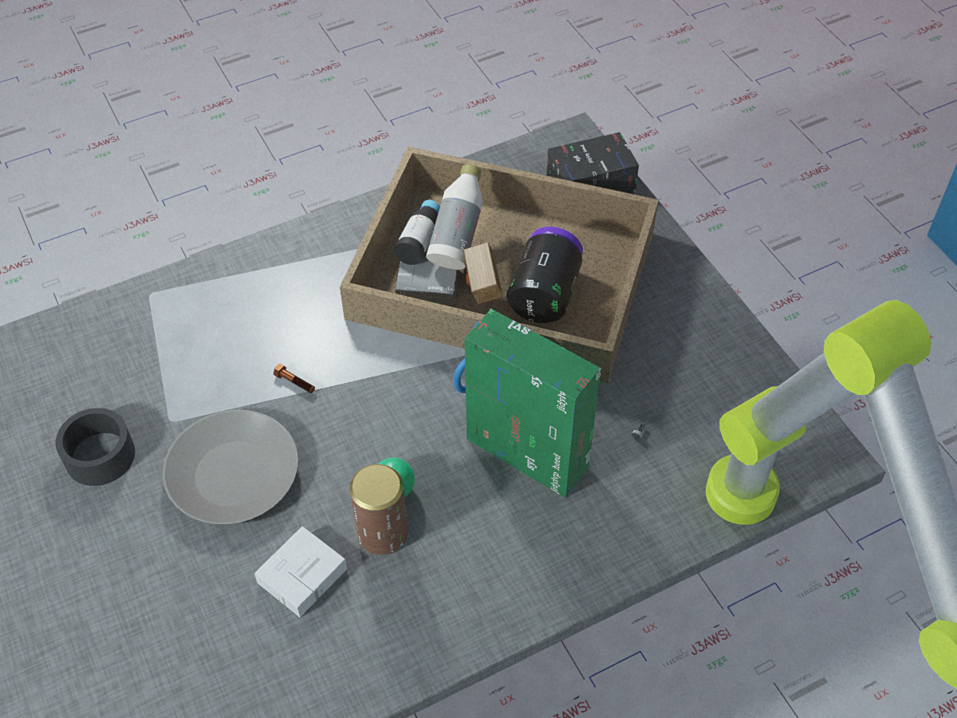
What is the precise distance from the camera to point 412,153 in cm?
195.3

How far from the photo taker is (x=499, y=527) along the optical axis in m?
1.639

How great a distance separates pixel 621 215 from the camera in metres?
1.922

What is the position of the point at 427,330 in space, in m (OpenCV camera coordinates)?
(-0.074, -0.041, 1.808)

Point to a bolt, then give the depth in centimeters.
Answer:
(293, 378), 176.7 centimeters

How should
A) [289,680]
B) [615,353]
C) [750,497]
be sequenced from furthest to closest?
[615,353] → [750,497] → [289,680]

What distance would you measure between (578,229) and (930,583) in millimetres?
867

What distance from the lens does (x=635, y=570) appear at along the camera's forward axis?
160.1 cm

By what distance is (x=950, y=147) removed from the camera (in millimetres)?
3022

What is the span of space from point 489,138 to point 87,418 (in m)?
1.586

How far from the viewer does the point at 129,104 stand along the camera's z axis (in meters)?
3.125

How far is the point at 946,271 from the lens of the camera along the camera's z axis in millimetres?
2785

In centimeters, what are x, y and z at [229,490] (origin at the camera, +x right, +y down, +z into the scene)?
(-33.3, 17.5, 167.0)

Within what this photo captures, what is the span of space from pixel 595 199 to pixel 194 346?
639 mm

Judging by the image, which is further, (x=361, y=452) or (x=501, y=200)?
(x=501, y=200)

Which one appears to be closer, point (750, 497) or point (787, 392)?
point (787, 392)

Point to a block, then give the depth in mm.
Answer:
(482, 273), 1788 mm

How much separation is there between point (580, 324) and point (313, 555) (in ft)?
1.745

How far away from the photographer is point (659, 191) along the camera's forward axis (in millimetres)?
2936
